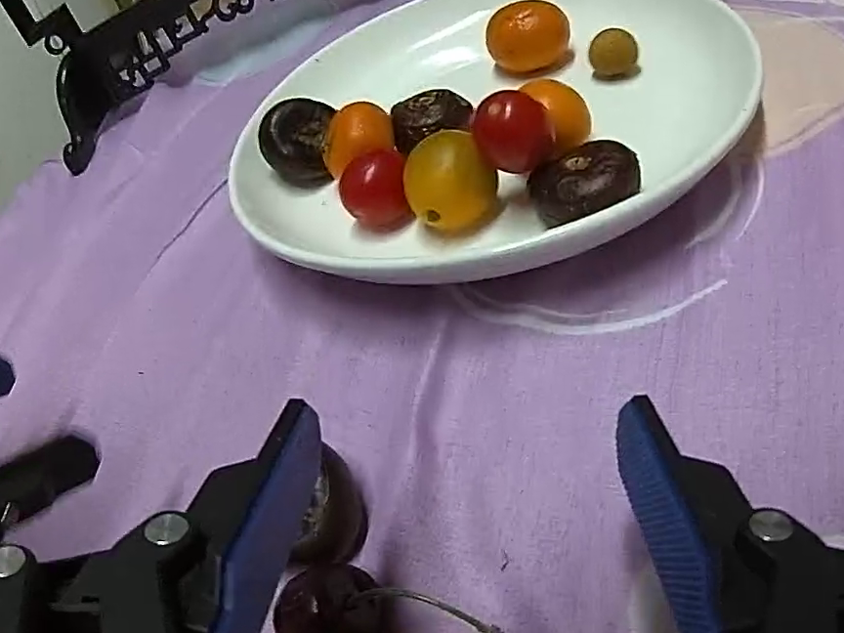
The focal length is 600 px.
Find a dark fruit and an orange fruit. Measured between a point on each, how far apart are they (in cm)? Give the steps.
Dark fruit: pixel (597, 177), depth ≈ 20.2 cm
Orange fruit: pixel (527, 35), depth ≈ 29.2 cm
Offset in the image plane ≈ 8.7 cm
Depth offset = 29.2 − 20.2 = 9.0 cm
Distance = √(offset in the image plane² + depth offset²) = √(8.7² + 9.0²) = 12.5 cm
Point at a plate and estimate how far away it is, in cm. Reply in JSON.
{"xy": [689, 102], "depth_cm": 25.5}
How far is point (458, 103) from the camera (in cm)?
27.4
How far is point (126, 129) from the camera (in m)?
0.49
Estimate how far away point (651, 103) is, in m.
0.27
